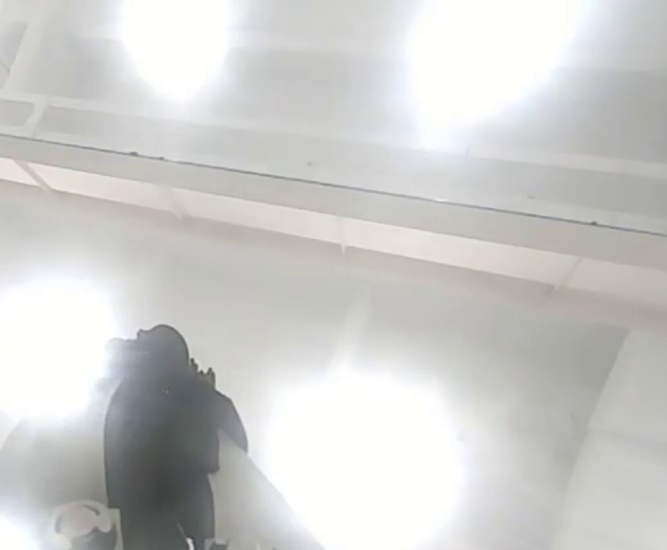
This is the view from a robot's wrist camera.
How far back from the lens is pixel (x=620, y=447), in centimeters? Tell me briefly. Pixel (x=620, y=447) is at a depth of 617.0 centimeters.
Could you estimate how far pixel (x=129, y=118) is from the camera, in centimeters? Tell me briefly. From the viewpoint of this photo, pixel (x=129, y=118) is 748.9 centimeters away.
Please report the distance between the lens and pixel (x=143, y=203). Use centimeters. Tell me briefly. The estimated depth of pixel (x=143, y=203) from the camera is 668.1 centimeters.
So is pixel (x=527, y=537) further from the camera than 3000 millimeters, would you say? yes
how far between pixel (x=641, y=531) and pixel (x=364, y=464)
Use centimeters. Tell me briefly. The real-world distance between pixel (x=641, y=531) and pixel (x=364, y=464) is approximately 248.0 centimeters.
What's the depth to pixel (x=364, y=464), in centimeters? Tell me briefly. Pixel (x=364, y=464) sits 605.2 centimeters from the camera.
